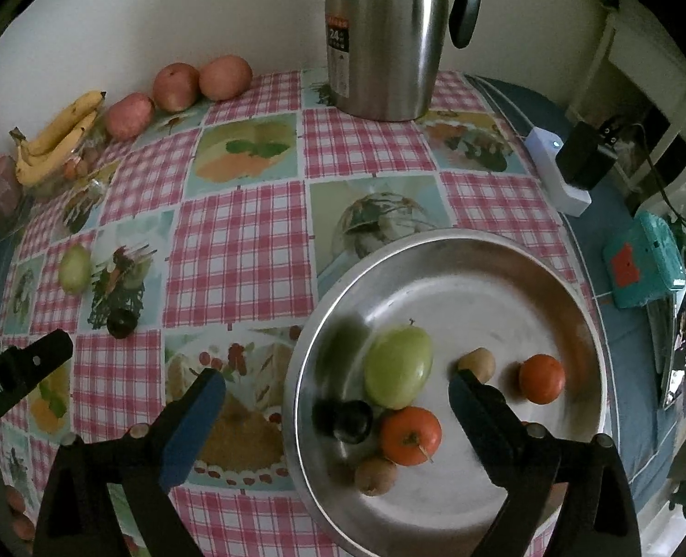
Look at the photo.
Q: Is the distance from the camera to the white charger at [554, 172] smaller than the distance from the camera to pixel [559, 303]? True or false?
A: False
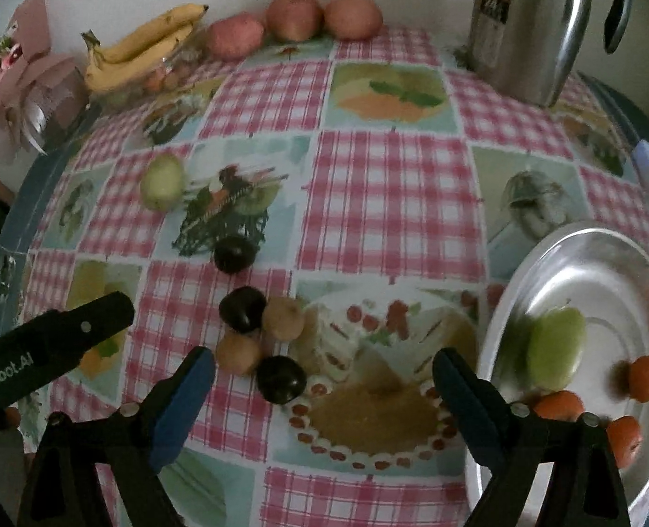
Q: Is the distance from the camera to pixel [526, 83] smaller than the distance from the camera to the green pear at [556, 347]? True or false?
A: False
